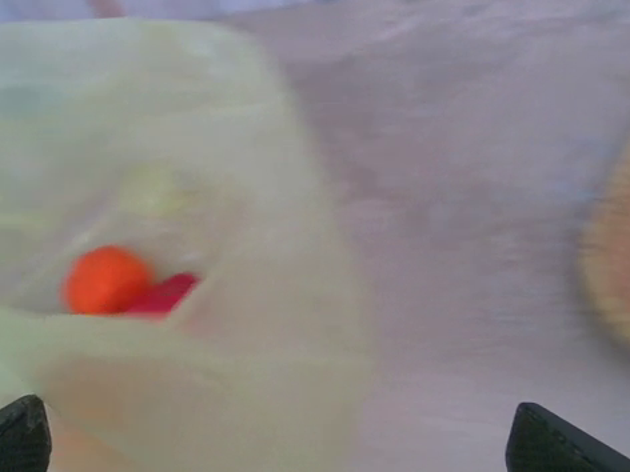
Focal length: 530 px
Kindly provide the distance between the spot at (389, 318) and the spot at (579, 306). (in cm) Around 10.5 cm, point to point.
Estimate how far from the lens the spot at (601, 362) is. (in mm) 281 mm from the camera.
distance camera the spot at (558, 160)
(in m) Close to 0.354 m.
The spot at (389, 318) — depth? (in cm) Close to 32.7 cm.
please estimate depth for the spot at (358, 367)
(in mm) Roughly 315 mm from the viewpoint.
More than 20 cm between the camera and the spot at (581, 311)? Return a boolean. True
